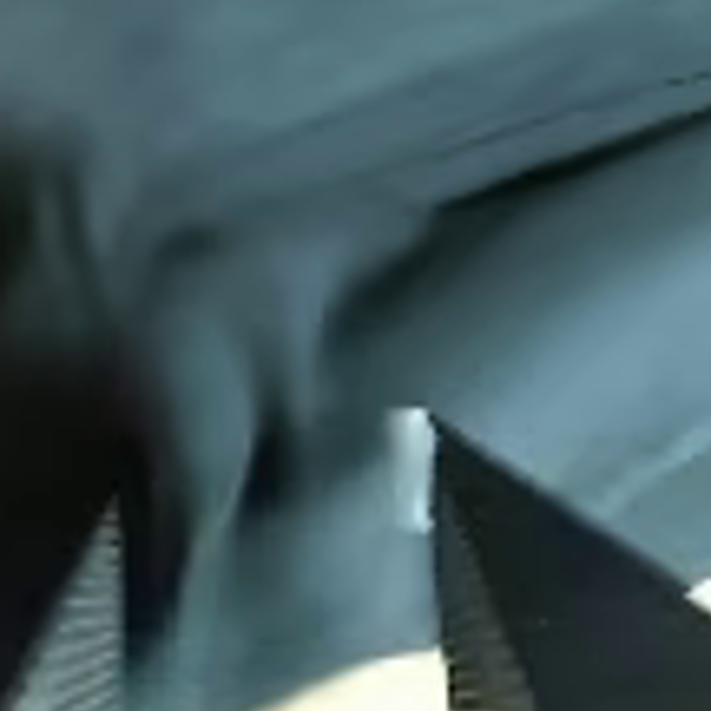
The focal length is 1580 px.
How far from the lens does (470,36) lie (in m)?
0.212

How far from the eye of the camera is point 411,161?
0.220 m

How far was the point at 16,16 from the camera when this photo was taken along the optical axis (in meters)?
0.171

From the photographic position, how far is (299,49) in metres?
0.196

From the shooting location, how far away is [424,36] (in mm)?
208

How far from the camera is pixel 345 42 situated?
0.200 metres

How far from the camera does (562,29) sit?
223mm

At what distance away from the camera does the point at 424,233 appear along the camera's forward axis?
224 millimetres

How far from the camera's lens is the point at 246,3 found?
0.619ft

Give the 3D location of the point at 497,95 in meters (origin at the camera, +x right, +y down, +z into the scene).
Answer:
(0.020, -0.036, 0.221)
